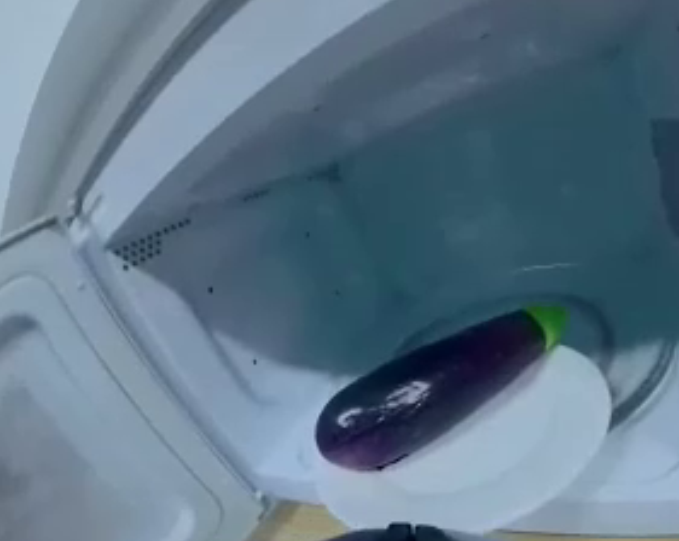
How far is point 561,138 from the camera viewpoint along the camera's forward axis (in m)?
0.266

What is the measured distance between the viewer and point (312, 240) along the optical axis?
0.363 m

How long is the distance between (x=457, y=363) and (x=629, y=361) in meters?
0.109

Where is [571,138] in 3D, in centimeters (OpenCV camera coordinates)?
(18.3, -11.6, 26.1)

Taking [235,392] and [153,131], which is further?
[235,392]

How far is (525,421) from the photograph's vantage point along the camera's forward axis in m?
0.152

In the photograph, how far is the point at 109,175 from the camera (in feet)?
0.559

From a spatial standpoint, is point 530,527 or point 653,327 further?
point 653,327

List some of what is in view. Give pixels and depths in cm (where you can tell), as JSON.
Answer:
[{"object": "white plate", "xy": [515, 450]}, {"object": "dark purple eggplant", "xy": [424, 394], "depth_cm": 16.1}]

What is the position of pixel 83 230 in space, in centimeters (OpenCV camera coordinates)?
(-15.2, -2.8, 20.5)

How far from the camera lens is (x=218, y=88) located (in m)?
0.117

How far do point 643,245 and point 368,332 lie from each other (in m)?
0.278

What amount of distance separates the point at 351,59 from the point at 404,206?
10.93 inches

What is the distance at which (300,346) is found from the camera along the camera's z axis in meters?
0.323

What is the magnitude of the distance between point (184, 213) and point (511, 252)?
281 millimetres

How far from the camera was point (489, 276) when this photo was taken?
35.2 cm

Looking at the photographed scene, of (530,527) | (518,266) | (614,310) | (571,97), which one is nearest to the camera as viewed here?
(530,527)

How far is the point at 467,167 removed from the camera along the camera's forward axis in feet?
1.058
